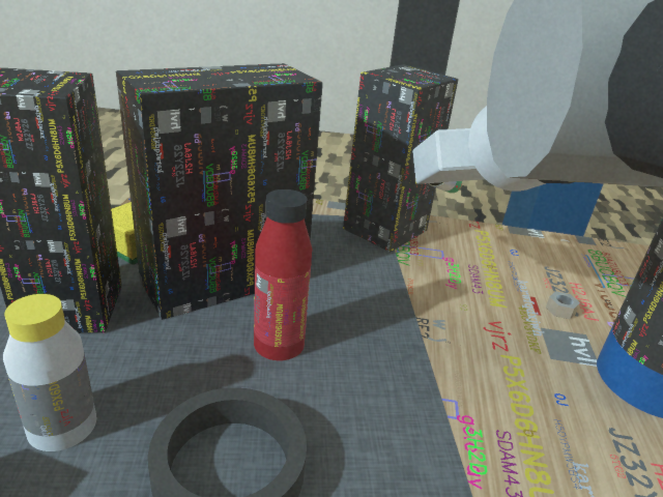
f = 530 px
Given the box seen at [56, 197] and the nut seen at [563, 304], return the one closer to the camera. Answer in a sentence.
Out of the box seen at [56, 197] and the nut seen at [563, 304], closest to the camera is the box.

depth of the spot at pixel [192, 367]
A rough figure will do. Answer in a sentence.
From where the picture was taken, the spot at pixel [192, 367] is about 43 cm away.

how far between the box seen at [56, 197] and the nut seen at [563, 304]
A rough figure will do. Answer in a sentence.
The vector from the box seen at [56, 197] to the nut seen at [563, 304] has a length of 46 cm.

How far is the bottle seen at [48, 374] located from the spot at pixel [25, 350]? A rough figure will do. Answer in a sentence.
From the bottle seen at [48, 374] to the spot at pixel [25, 350] it is 2 cm.

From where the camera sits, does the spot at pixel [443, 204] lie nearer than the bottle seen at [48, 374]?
no

